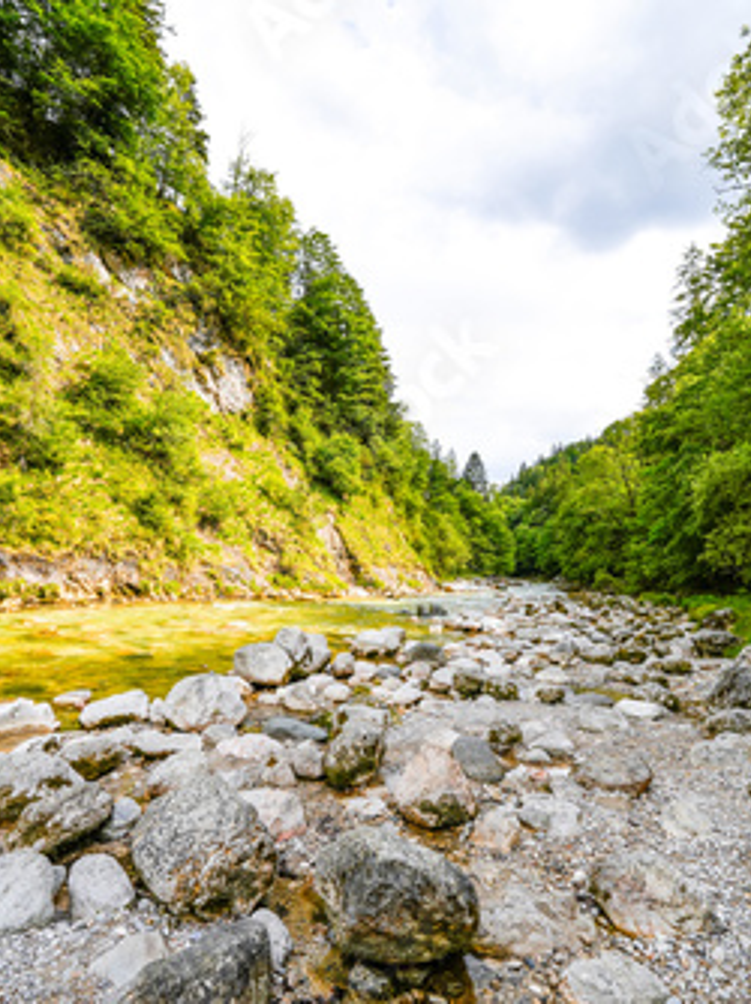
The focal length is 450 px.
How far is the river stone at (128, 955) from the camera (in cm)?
184.7
